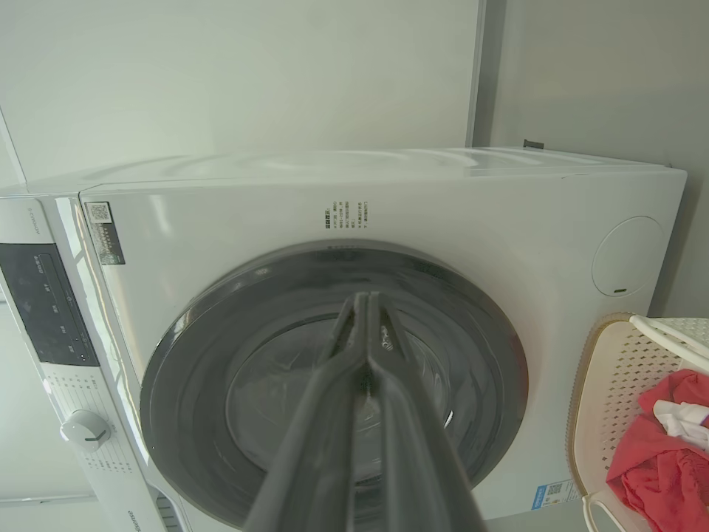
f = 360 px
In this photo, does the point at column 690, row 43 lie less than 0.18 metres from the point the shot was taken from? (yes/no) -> No.
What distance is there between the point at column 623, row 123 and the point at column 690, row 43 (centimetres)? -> 13.6
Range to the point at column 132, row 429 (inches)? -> 20.7
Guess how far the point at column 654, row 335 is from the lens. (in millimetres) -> 328
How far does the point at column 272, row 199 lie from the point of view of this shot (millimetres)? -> 411
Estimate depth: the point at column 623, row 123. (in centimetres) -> 55.5
